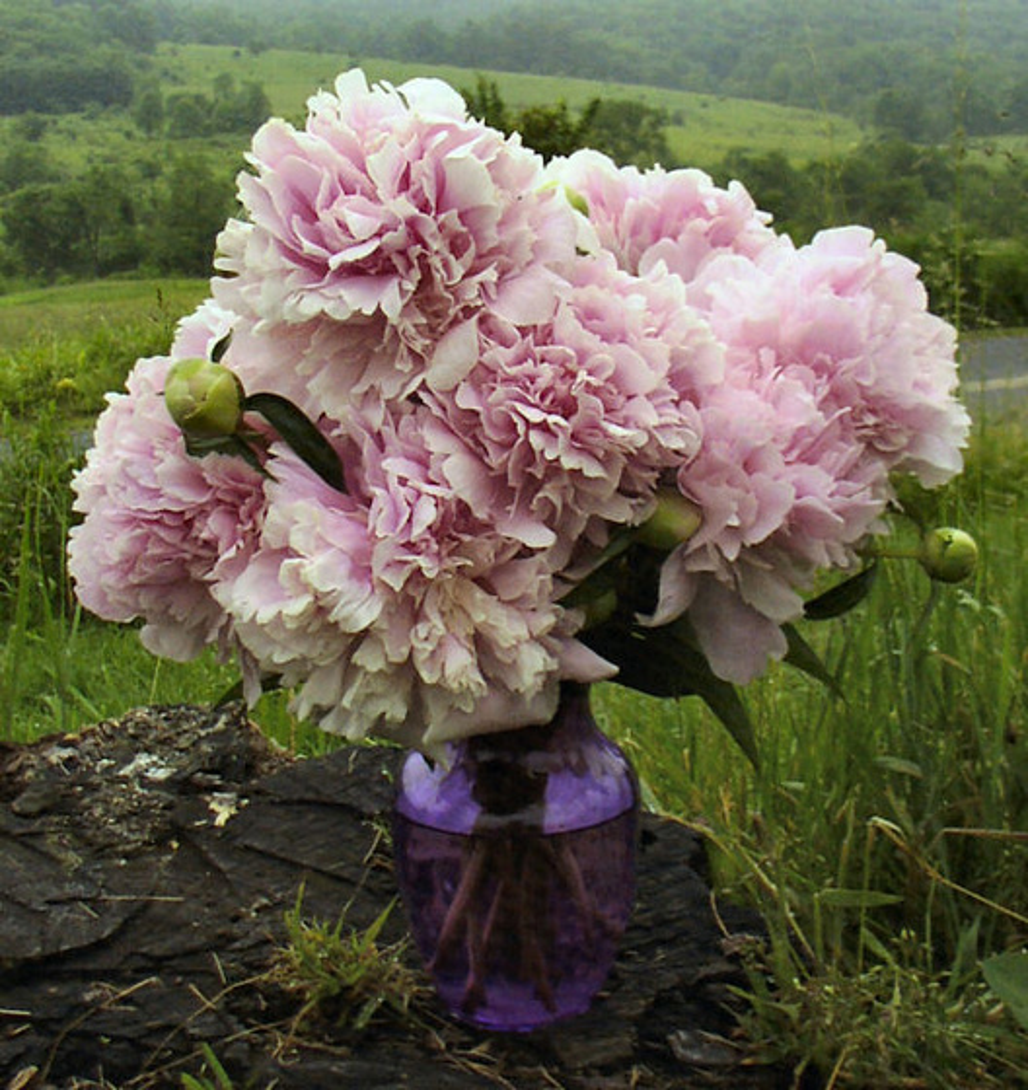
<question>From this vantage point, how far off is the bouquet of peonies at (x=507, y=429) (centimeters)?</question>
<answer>It's roughly 102.0 cm from the lens.</answer>
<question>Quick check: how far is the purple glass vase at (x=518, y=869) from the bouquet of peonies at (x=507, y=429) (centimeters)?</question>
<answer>About 27.4 cm.</answer>
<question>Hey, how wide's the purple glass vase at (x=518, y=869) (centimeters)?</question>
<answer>Roughly 12.8 cm.</answer>
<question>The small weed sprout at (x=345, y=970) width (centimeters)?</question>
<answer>It's about 7.7 cm across.</answer>
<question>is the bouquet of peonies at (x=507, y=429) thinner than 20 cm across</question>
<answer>no</answer>
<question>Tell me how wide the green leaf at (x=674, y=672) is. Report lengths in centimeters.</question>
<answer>Looks like 3.3 cm.</answer>
